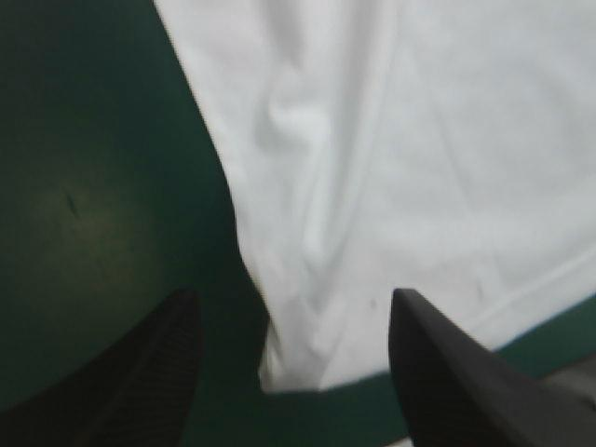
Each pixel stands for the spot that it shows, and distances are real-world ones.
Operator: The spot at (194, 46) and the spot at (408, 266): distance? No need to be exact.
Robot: Roughly 5 in.
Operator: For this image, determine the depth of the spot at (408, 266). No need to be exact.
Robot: Roughly 8 in.
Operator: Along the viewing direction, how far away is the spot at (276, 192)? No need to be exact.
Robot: Roughly 7 in.
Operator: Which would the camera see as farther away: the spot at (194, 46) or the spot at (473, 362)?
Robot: The spot at (194, 46).
